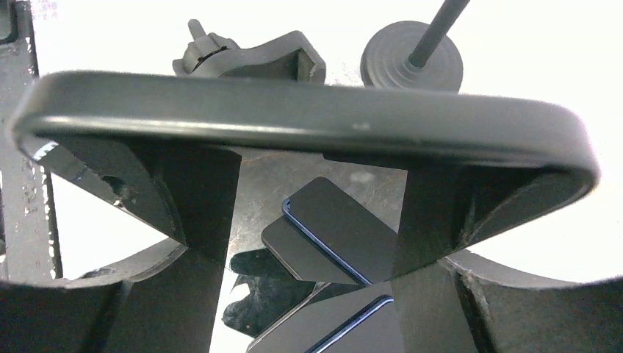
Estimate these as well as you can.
Give the depth of the spot at x=231, y=22 relative to the camera.
359 millimeters
From this vantage point, how far off is the spot at x=268, y=23?
361 millimeters
Which of the spot at x=386, y=332 or the spot at x=577, y=224 is the shorter distance from the camera?
The spot at x=386, y=332
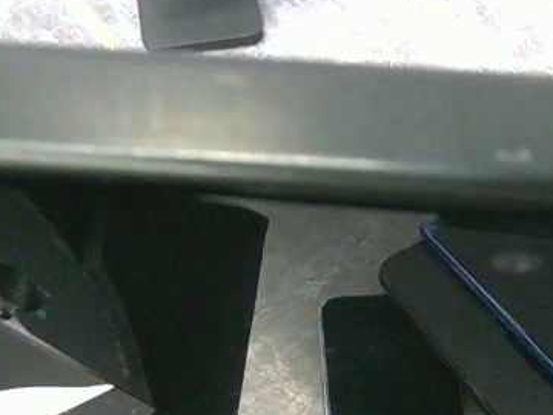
Give the depth of the spot at x=481, y=9 relative to the camera.
416 millimeters
From this vantage point, how far off is the spot at x=394, y=56?
407 millimeters
Which of the spot at x=523, y=169 or the spot at x=102, y=19 is the shorter distance from the camera?
The spot at x=523, y=169
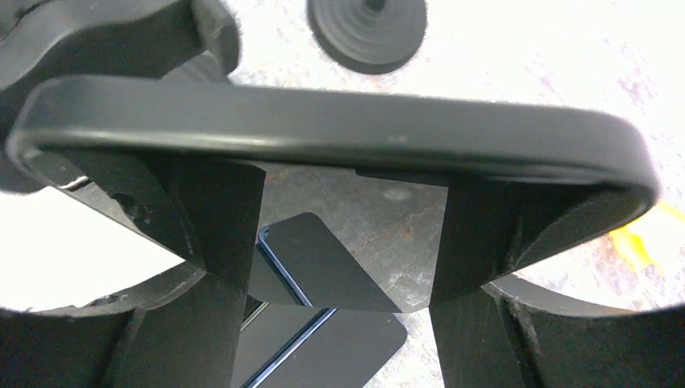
Give the depth of the spot at x=519, y=326 relative to the camera.
67 millimeters
From this vantage point, how far off is the spot at x=324, y=346?
278 millimeters
Which of the spot at x=491, y=294 or the spot at x=289, y=57 is the shorter distance from the camera?
The spot at x=491, y=294
